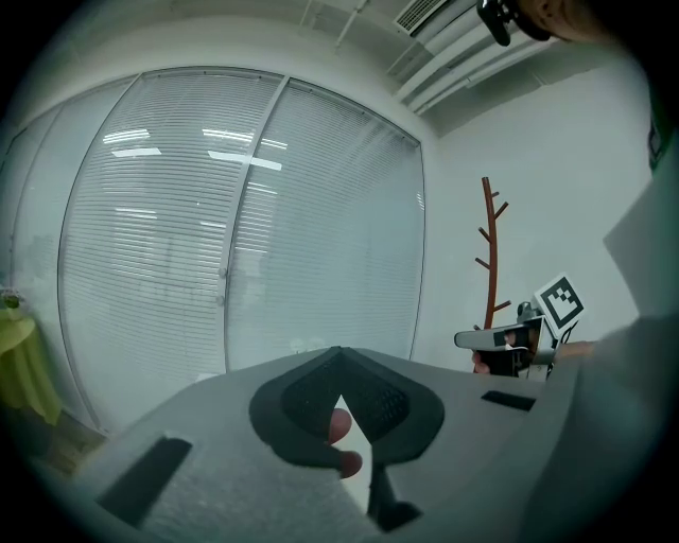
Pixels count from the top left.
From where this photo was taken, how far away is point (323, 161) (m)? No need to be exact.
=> 0.71 m
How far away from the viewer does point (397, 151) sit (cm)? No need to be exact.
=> 93 cm
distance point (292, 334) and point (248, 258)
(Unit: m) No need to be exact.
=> 0.37 m
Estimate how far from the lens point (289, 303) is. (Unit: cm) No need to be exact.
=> 66 cm
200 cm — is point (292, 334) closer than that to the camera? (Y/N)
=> Y
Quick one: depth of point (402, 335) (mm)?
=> 932 mm
